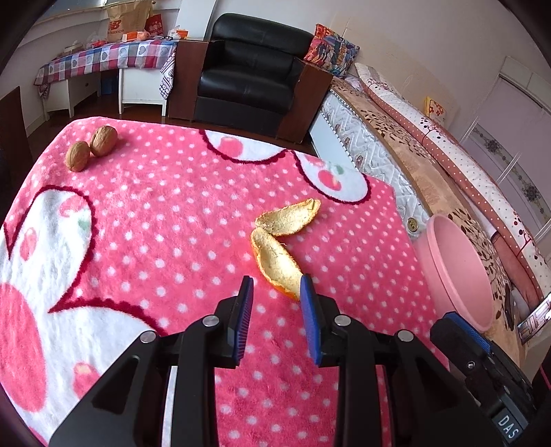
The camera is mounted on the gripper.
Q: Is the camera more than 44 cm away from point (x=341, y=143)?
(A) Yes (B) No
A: (A) Yes
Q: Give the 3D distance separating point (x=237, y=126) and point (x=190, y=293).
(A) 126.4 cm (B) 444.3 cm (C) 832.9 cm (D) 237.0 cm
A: (A) 126.4 cm
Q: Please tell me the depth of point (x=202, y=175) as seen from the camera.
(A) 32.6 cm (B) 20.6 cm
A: (B) 20.6 cm
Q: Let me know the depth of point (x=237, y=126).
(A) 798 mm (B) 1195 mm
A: (B) 1195 mm
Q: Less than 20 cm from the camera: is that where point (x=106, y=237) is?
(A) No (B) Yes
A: (B) Yes
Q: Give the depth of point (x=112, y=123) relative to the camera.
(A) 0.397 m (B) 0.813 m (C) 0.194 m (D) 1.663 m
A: (C) 0.194 m
